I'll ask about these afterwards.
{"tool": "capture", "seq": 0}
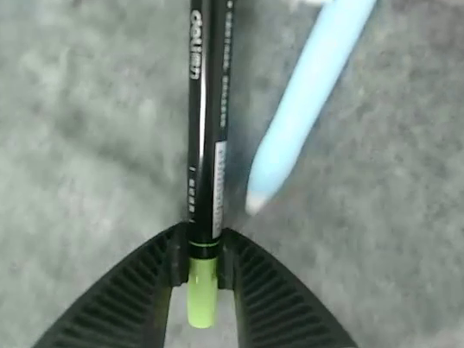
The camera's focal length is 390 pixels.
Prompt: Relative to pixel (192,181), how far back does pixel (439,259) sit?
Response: 2.2cm

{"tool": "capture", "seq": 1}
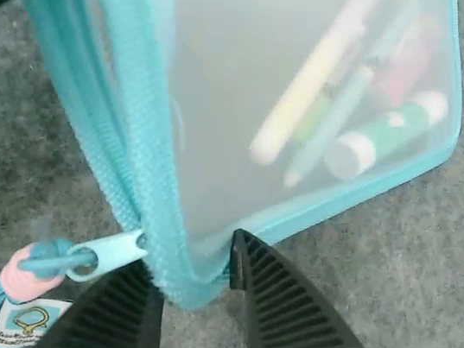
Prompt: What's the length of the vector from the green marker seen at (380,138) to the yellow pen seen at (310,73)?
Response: 5.3cm

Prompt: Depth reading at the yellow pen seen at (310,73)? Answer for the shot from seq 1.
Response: 19.4cm

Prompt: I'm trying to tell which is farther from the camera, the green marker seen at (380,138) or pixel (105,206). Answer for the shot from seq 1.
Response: the green marker seen at (380,138)

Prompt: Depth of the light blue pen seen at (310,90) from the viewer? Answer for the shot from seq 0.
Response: 10.2cm

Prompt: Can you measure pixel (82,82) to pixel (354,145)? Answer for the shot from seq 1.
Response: 14.3cm

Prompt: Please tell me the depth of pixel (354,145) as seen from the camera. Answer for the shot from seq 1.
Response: 20.2cm

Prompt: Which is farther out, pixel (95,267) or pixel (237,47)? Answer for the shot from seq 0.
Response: pixel (95,267)

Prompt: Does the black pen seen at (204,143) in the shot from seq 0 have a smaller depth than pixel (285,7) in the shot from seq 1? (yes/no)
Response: yes

